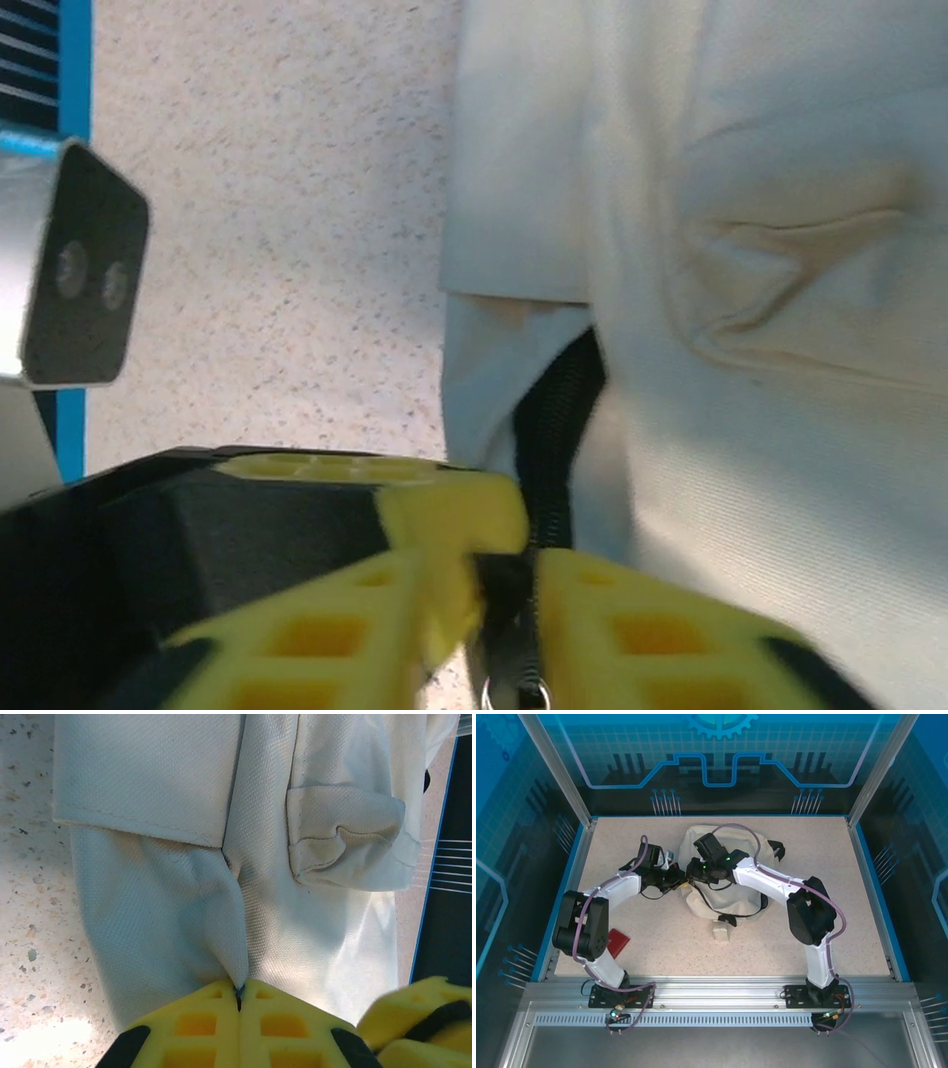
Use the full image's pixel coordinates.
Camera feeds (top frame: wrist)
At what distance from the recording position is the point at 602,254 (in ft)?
0.669

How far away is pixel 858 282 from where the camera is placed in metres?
0.163

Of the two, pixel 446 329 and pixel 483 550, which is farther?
pixel 446 329

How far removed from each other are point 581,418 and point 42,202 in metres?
0.168

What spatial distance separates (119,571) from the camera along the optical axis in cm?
10.1

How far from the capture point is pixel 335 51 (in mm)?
285

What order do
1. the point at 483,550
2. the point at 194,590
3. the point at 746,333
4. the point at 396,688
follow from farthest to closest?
the point at 746,333, the point at 483,550, the point at 194,590, the point at 396,688

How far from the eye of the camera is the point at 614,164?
202 mm

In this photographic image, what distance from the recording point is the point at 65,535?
0.095 meters

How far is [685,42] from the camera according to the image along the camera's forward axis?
0.606 ft

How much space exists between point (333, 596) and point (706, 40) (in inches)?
7.53

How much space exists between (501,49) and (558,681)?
21.8cm

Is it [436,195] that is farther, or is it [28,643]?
[436,195]

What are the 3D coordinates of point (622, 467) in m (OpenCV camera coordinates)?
(0.053, 0.040, 0.206)

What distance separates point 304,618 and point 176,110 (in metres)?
0.390

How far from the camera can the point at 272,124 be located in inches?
12.36

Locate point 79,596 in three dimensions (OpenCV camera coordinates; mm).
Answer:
(-65, 40, 94)
